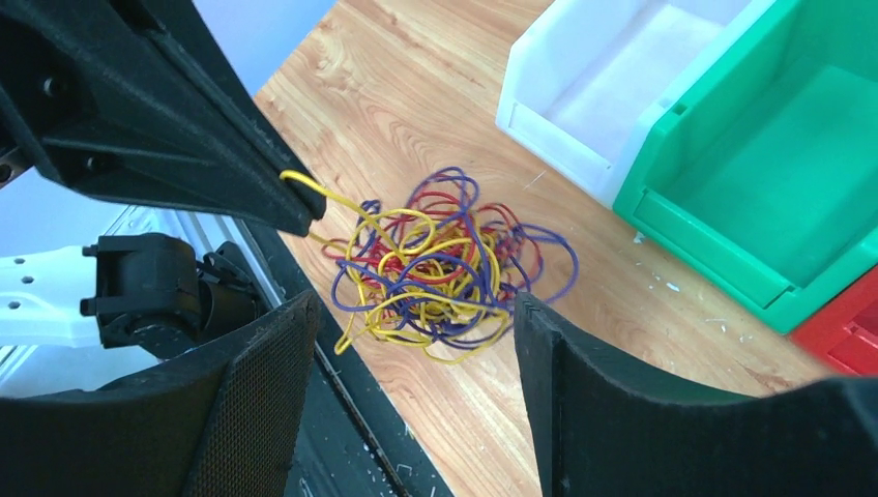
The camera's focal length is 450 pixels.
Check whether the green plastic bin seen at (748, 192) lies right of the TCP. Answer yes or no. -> Yes
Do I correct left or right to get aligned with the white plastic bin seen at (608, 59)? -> Right
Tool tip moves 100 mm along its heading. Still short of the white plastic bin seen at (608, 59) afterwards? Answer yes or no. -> Yes
